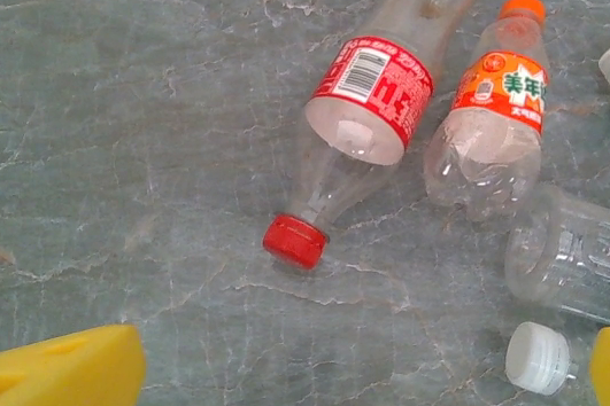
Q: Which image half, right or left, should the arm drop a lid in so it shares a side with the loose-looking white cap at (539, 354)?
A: right
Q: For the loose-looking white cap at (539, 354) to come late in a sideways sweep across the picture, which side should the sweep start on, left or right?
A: left
